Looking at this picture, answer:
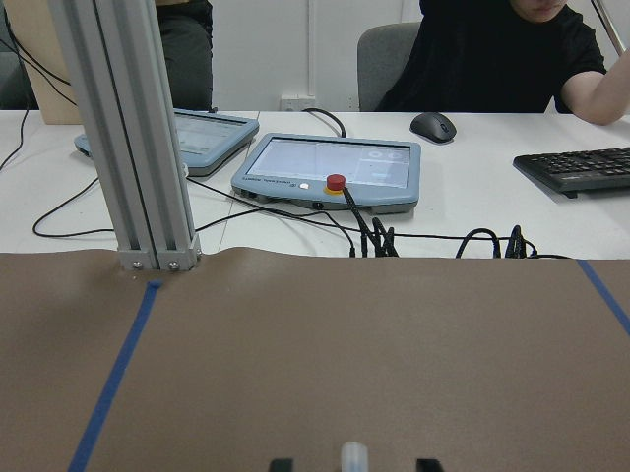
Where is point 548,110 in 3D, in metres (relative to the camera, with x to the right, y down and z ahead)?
(0.568, -0.301, 1.103)

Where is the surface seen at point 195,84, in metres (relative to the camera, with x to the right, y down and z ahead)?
(-0.315, -0.395, 1.193)

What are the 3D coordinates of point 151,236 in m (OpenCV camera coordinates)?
(-0.148, 0.002, 0.411)

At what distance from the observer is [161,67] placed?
13.27 inches

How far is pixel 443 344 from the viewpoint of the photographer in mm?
355

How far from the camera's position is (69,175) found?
0.829m

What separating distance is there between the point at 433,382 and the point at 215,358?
0.534ft

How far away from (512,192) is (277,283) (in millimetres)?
515

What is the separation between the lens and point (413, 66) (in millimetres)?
1152

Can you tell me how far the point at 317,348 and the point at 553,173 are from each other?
0.602 m

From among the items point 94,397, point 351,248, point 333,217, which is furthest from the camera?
point 333,217

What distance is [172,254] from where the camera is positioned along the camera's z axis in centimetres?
41.7

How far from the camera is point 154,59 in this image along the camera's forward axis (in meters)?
0.327

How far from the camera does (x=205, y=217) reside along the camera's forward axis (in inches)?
27.89

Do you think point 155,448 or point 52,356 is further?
point 52,356

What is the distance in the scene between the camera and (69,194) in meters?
0.773

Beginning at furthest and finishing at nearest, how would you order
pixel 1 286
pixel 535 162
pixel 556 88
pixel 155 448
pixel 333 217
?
pixel 556 88 > pixel 535 162 > pixel 333 217 > pixel 1 286 > pixel 155 448

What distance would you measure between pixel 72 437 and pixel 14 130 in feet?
3.118

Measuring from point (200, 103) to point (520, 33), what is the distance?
0.792m

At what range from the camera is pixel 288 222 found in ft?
2.278

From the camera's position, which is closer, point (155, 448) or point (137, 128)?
point (155, 448)

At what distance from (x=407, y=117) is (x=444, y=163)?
243 mm

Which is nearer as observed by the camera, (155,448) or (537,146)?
(155,448)
